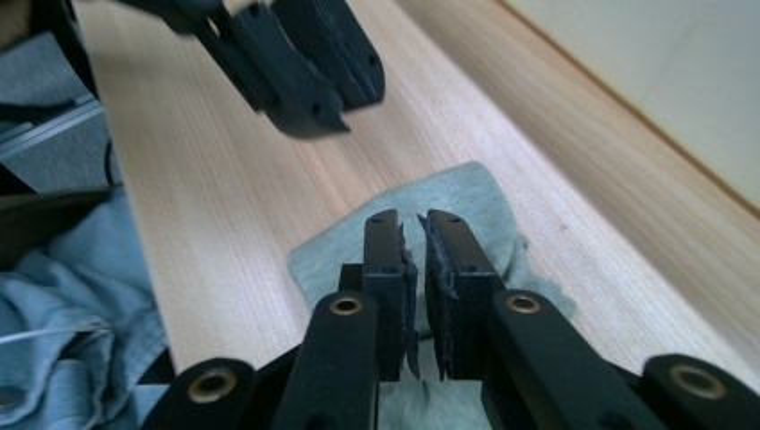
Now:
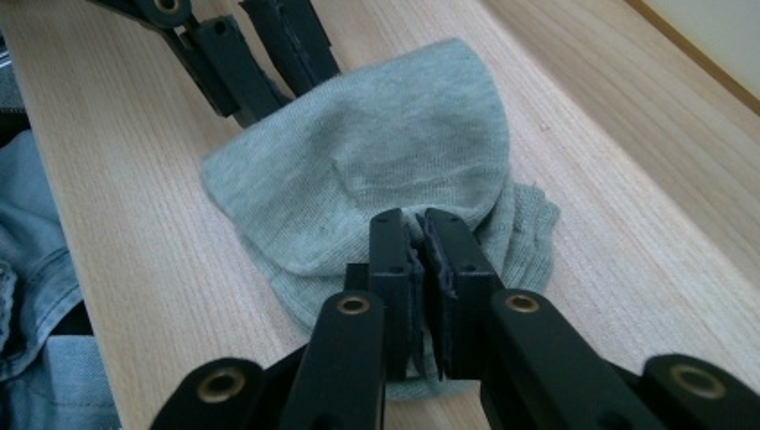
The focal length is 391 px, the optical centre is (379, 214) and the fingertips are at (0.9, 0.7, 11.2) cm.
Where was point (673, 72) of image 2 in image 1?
[675, 176]
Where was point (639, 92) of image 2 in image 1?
[645, 194]
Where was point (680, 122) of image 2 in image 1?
[683, 222]
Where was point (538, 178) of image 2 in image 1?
[558, 272]
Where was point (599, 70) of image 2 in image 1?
[609, 174]
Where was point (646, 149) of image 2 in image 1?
[654, 246]
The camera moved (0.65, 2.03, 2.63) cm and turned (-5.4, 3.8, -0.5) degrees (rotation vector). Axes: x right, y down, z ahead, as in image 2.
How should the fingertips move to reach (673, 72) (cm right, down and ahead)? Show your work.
In image 1: (675, 176)
Lens distortion: small
Without the rotation = (675, 176) rotated by (5.4, -3.8, 0.5) degrees = (640, 143)
Parallax in y = 143 - 72 = 71 px
Pixels from centre = 143 - 214 = -71 px
Depth = (focal length * move down - pixels from centre * move ahead) / parallax = (391 * 2.03 - (-71) * 2.63) / 71 = (793.73 - (-186.73)) / 71 = 980.46 / 71 = 13.8 cm
Right of the camera: about 10.5 cm
Down from the camera: about -5.1 cm
Offset = (right, down, depth) - fingertips = (10.5, -5.1, 13.8) - (0.9, 0.7, 11.2) = (9.6, -5.8, 2.6) cm
Between the fingers? no
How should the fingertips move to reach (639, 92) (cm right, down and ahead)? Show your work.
In image 1: (645, 194)
Lens distortion: small
Without the rotation = (645, 194) rotated by (5.4, -3.8, 0.5) degrees = (611, 161)
Parallax in y = 161 - 92 = 69 px
Pixels from centre = 161 - 214 = -53 px
Depth = (focal length * move down - pixels from centre * move ahead) / parallax = (391 * 2.03 - (-53) * 2.63) / 69 = (793.73 - (-139.39)) / 69 = 933.12 / 69 = 13.5 cm
Right of the camera: about 9.1 cm
Down from the camera: about -4.3 cm
Offset = (right, down, depth) - fingertips = (9.1, -4.3, 13.5) - (0.9, 0.7, 11.2) = (8.2, -5.0, 2.3) cm
Between the fingers? no
